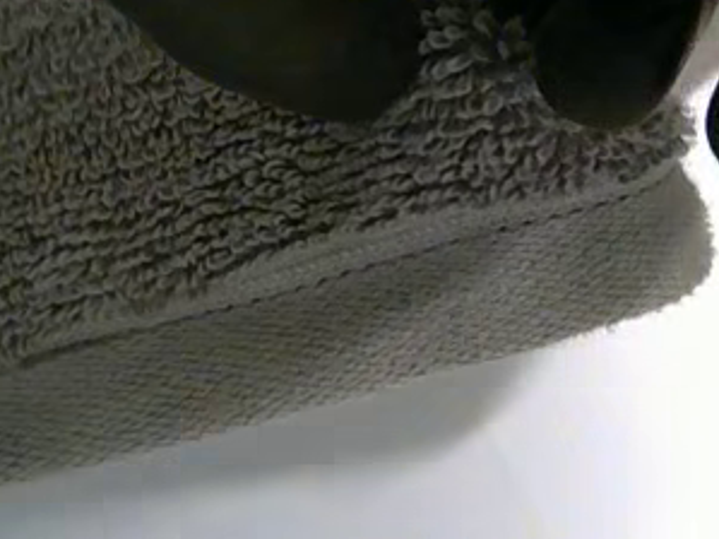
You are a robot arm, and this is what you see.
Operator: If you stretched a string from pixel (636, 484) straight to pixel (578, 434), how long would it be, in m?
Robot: 0.020
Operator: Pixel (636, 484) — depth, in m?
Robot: 0.224
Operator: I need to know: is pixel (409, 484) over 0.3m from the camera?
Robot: nope
